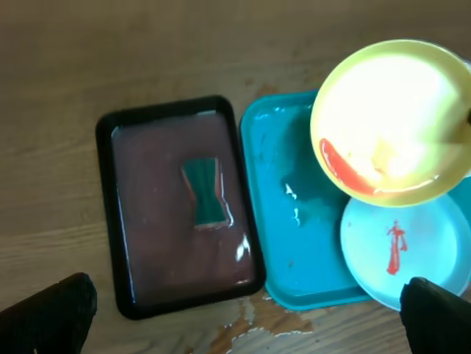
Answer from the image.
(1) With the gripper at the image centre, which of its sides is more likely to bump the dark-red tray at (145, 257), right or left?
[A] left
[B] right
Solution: [A] left
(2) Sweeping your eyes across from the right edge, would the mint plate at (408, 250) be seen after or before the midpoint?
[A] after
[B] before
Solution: [B] before
